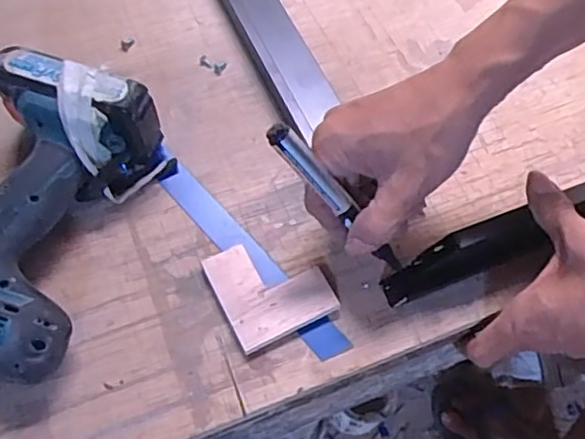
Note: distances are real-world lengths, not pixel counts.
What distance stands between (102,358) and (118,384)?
20 millimetres

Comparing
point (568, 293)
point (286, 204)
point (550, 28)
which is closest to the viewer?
point (550, 28)

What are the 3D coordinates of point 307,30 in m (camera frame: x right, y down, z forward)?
(0.014, -0.169, 0.555)

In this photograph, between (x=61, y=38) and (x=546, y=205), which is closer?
(x=546, y=205)

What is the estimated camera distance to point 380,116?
370 millimetres

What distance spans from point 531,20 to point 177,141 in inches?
10.57

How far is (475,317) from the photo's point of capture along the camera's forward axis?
1.408ft

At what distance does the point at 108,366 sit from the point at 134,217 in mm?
111

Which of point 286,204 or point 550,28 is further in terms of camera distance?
point 286,204

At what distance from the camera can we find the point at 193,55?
1.746 ft

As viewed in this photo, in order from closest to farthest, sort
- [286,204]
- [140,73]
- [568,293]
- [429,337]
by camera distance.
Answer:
[568,293]
[429,337]
[286,204]
[140,73]

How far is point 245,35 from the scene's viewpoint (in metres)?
0.534

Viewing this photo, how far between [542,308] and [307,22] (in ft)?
1.059

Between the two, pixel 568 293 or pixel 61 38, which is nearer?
pixel 568 293

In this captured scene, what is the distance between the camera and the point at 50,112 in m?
0.419

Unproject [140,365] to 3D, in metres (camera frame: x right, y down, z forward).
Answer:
(-0.098, 0.094, 0.400)

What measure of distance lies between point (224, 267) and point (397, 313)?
0.124m

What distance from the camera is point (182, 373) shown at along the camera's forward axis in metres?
0.399

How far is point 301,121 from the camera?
0.486m

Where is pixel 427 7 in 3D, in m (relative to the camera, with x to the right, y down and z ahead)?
(0.125, -0.198, 0.578)

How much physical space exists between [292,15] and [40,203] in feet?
0.939

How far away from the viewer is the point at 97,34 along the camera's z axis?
541 millimetres

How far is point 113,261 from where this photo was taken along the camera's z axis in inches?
17.12
